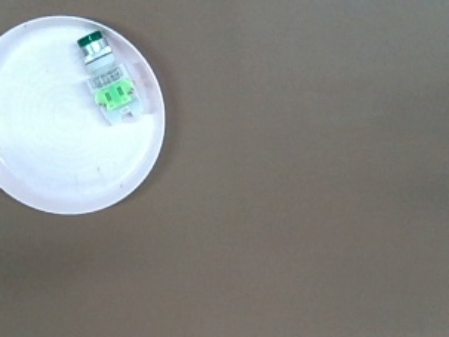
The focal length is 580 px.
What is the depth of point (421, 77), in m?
0.546
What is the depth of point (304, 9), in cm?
52.9
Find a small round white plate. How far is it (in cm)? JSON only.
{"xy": [43, 140], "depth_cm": 55.2}
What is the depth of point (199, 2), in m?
0.527
